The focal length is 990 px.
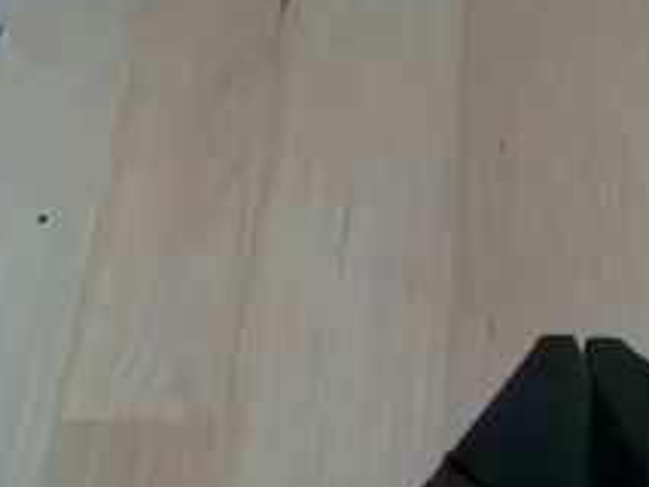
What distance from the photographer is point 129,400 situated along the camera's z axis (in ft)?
0.798

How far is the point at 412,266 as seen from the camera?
234mm

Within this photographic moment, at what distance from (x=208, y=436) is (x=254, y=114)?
8.4 cm

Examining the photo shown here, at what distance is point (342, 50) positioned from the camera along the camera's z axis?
26.5 centimetres

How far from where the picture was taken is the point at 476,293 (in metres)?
0.226

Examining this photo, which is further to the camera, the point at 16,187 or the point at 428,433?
the point at 16,187

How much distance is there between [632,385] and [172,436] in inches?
6.39

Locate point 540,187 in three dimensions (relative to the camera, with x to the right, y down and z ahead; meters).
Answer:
(0.052, -0.014, 0.231)

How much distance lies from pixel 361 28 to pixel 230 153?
0.157 feet

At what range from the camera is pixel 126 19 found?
0.292 meters

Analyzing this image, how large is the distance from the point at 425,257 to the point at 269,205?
4.3 centimetres

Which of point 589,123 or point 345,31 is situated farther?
point 345,31

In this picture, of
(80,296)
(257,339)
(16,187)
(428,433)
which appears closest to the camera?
(428,433)

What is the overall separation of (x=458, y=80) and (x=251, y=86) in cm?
5.6

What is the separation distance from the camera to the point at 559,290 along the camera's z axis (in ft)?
0.720

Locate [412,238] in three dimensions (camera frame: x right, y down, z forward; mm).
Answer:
(22, -1, 237)

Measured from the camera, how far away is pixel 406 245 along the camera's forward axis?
0.775 feet

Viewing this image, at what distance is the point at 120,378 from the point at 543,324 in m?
0.101

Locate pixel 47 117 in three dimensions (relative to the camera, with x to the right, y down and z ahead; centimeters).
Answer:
(-7.4, -3.5, 28.6)

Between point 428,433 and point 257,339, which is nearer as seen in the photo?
point 428,433

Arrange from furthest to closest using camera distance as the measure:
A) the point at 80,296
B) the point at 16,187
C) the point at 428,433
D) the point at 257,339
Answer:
the point at 16,187 > the point at 80,296 > the point at 257,339 > the point at 428,433

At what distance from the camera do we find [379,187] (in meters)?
0.245

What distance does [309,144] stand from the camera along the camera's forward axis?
0.840ft
